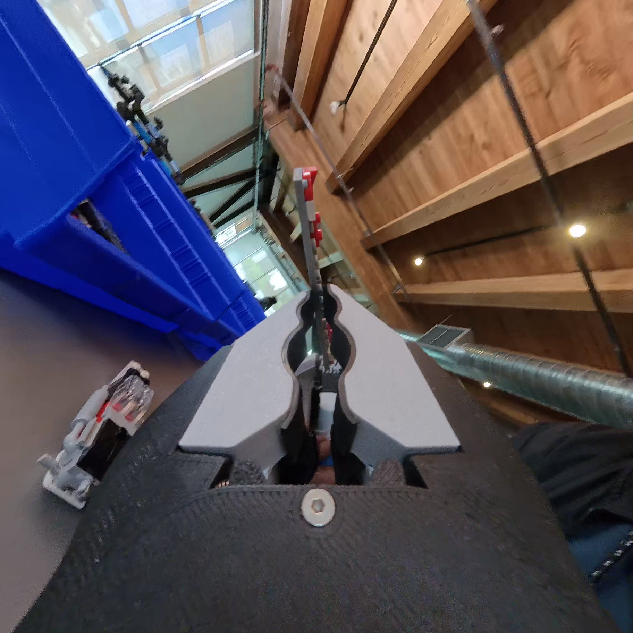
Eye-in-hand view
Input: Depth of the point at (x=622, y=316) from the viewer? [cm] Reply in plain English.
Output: Measured from the camera, the point at (x=622, y=316) is 250.4 centimetres away.
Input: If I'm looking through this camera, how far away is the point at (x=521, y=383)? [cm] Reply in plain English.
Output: The point at (x=521, y=383) appears at a camera distance of 271.0 centimetres.
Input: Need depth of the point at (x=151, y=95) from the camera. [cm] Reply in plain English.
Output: Looking through the camera, the point at (x=151, y=95) is about 340.8 centimetres away.
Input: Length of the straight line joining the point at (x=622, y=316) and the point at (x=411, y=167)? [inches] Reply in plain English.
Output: Measured point to point, the point at (x=622, y=316) and the point at (x=411, y=167) are 105.2 inches apart.
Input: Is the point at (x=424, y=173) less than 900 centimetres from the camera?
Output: yes
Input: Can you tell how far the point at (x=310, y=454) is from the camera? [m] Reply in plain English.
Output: The distance between the lens and the point at (x=310, y=454) is 0.194 metres.
